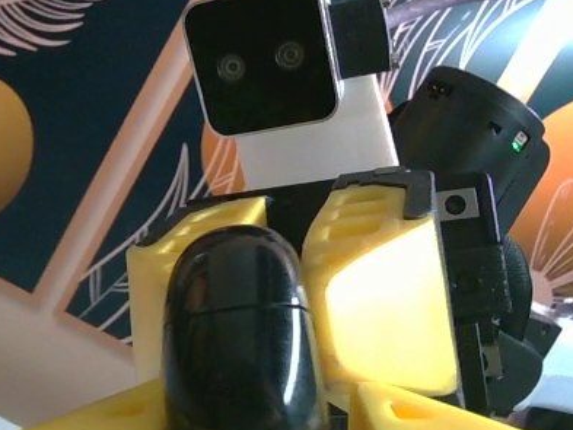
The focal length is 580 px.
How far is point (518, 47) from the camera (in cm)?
67.0
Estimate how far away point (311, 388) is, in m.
0.074
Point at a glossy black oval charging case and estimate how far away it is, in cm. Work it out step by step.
Location: (236, 343)
Edge pixels: (166, 396), (319, 381)
Apparent span = √((319 - 166)² + (396 - 381)²) = 154 px
Physical span ≈ 2.0 cm
Depth = focal length · physical span / apparent span = 580 · 2.0 / 154 = 7.5 cm
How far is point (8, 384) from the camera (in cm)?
68.6
